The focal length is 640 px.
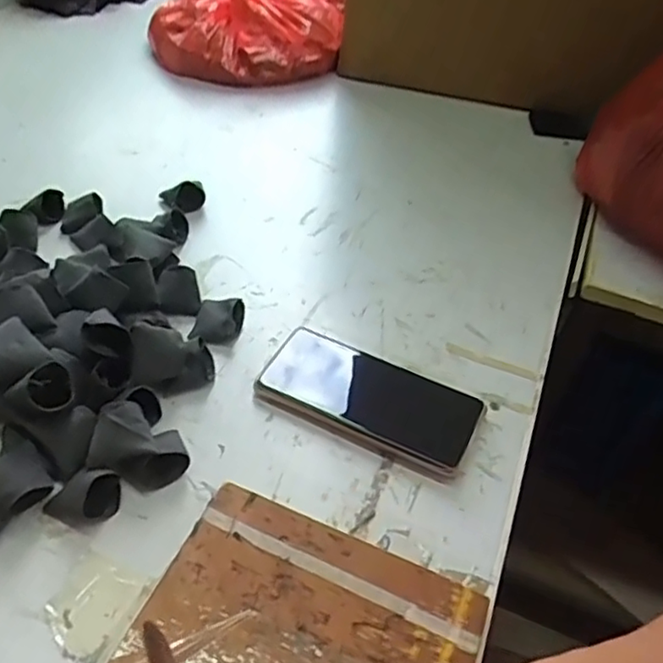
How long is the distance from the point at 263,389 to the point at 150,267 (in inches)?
5.52

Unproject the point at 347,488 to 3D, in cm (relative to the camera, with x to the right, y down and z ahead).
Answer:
(1.1, 10.6, 43.4)

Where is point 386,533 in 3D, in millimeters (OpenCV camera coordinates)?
(36, 130, 412)

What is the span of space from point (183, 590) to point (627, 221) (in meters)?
0.522

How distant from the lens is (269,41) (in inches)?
32.96

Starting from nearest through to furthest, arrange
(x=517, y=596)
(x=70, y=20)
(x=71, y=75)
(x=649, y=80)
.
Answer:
(x=649, y=80) < (x=71, y=75) < (x=70, y=20) < (x=517, y=596)

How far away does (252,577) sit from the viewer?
372mm

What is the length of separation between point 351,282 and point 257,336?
0.338 feet

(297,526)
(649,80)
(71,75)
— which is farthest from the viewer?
(71,75)

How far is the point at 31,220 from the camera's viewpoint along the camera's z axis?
0.577 metres

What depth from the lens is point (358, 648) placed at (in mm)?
348

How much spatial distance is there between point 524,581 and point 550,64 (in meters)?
0.809

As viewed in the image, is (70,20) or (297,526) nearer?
(297,526)

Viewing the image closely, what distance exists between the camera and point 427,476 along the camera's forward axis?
0.442 metres

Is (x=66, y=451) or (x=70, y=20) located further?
(x=70, y=20)

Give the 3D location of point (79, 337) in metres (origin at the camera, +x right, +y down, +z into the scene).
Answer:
(-0.175, 0.004, 0.446)

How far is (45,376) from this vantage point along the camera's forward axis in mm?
403

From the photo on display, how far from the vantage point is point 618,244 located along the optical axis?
636 mm

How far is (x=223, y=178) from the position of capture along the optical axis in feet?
2.187

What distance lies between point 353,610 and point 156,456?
155 millimetres

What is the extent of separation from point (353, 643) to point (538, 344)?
289 mm

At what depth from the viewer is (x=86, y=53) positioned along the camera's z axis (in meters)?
0.881

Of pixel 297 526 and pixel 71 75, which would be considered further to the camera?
pixel 71 75
